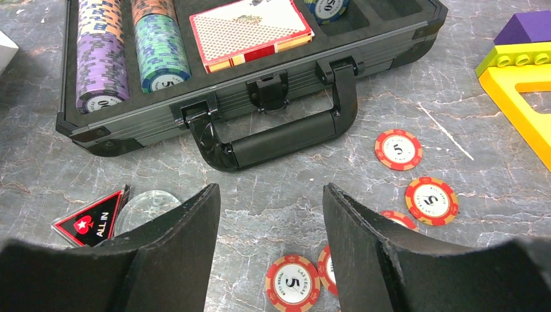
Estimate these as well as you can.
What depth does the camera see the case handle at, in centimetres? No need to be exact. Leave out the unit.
23

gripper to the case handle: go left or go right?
left

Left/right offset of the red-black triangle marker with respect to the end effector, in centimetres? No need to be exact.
15 to the left

